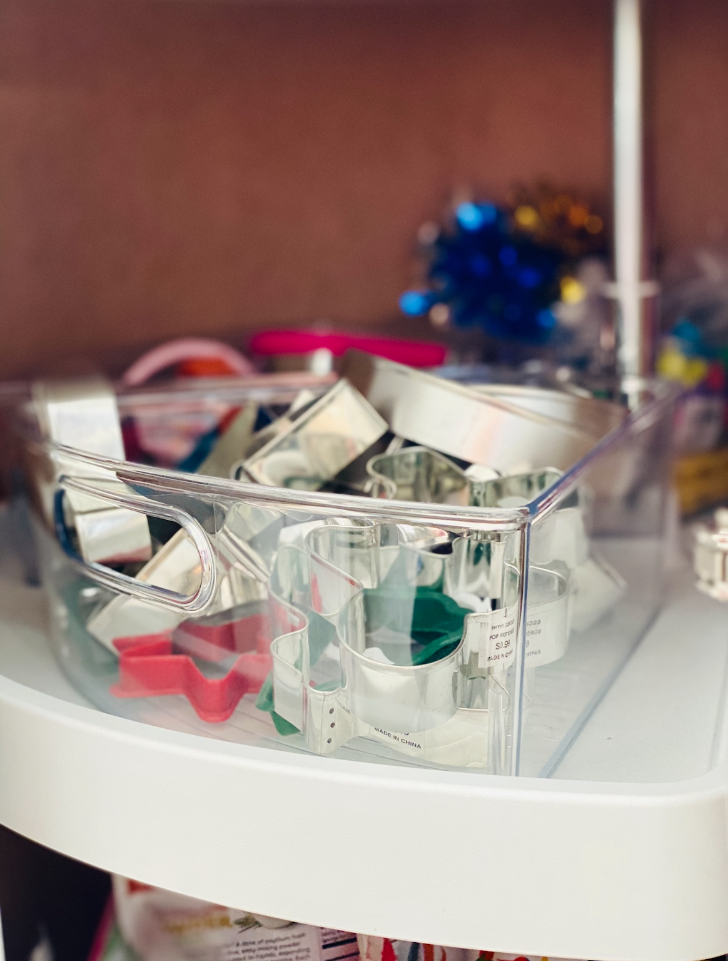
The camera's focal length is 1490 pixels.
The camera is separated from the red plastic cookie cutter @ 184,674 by 563 mm.
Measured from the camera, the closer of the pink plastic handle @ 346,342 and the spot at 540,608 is the spot at 540,608.
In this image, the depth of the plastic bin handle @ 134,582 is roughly 547 mm.
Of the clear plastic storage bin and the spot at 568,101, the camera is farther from the spot at 568,101.
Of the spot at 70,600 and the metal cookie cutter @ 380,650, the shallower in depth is the metal cookie cutter @ 380,650.
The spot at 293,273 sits 972 mm from the camera.
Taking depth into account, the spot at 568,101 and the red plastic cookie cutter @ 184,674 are 546 mm apart.
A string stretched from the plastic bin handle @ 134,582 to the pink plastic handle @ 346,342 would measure 283 mm.
